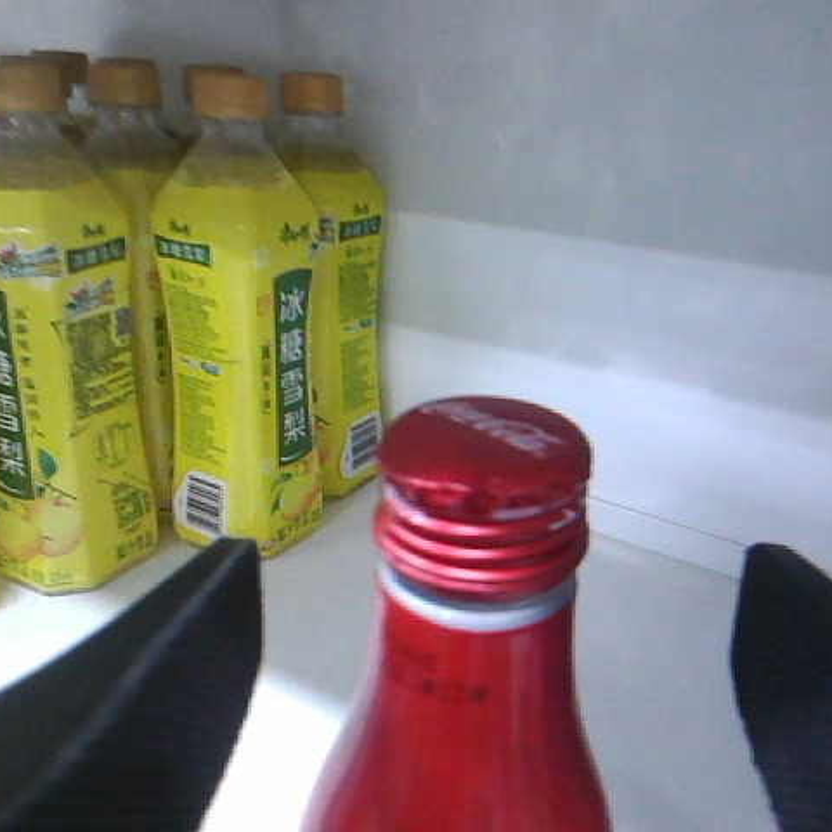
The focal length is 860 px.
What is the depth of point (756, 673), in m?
0.101
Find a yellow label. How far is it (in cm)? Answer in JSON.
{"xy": [39, 255], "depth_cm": 31.9}
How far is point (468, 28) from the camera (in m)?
0.399
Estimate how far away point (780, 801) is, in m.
0.095
